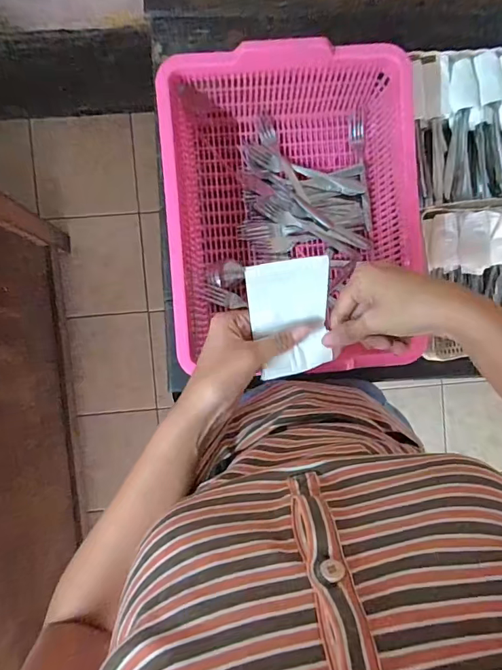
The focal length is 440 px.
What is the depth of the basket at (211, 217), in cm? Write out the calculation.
Edge pixels: (189, 54), (189, 375)
Real size: about 43.4 cm
Size in pixels = 375 - 54 = 321 px
Depth = focal length * real size / size in pixels = 440 * 43.4 / 321 = 59.5 cm
